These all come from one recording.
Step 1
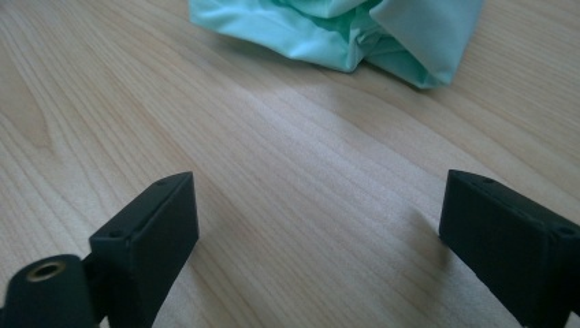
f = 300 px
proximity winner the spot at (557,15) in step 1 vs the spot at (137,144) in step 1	the spot at (137,144) in step 1
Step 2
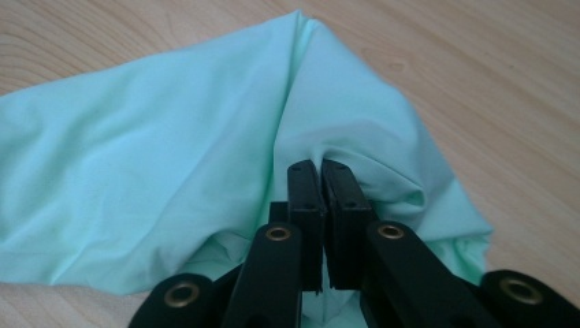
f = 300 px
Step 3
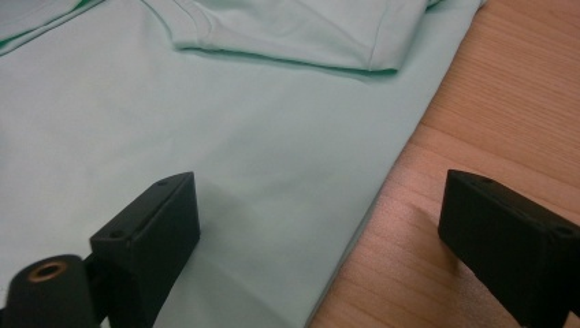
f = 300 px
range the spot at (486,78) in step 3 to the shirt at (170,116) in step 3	143 mm
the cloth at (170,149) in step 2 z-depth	147 mm
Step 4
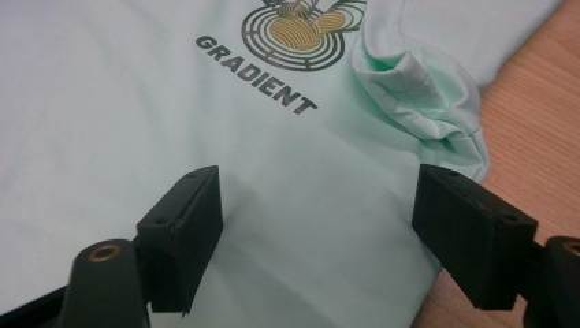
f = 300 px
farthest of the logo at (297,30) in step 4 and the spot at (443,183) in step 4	the logo at (297,30) in step 4
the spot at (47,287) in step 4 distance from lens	84 mm
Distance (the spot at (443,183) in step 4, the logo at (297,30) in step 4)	100 mm
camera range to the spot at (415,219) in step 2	128 mm
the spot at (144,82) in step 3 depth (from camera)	134 mm
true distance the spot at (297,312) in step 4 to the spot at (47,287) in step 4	72 mm
